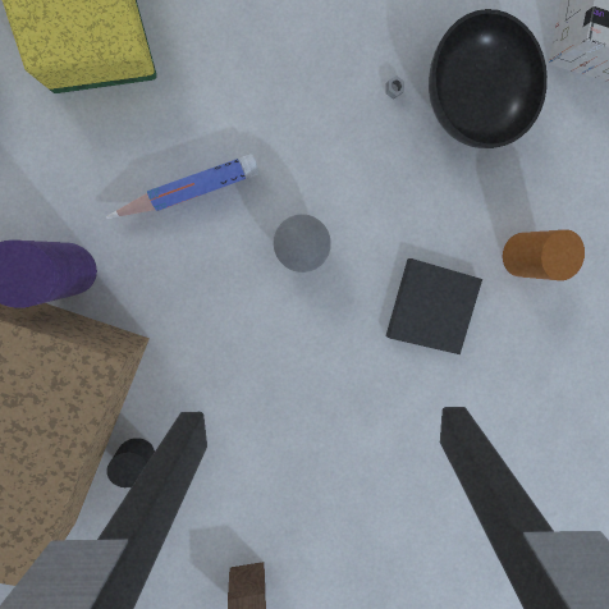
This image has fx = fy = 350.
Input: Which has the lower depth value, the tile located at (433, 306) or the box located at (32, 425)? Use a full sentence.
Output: Measured from the camera, the closer of the tile located at (433, 306) and the box located at (32, 425) is the box.
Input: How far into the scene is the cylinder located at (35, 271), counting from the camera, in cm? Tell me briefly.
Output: The depth of the cylinder located at (35, 271) is 20.7 centimetres.
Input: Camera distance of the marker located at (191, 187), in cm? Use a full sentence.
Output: The camera sees the marker located at (191, 187) at a depth of 25.3 centimetres.
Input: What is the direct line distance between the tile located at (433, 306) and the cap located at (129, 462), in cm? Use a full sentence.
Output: The straight-line distance between the tile located at (433, 306) and the cap located at (129, 462) is 26.6 centimetres.
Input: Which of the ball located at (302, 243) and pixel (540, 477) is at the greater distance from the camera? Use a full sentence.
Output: Seen from the camera, of the ball located at (302, 243) and pixel (540, 477) the further one is pixel (540, 477).
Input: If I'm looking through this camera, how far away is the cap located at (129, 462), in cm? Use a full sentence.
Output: By my estimate, the cap located at (129, 462) is 26.8 centimetres from the camera.
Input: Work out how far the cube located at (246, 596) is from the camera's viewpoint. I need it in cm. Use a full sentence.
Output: From where the picture was taken, the cube located at (246, 596) is about 28.9 centimetres away.
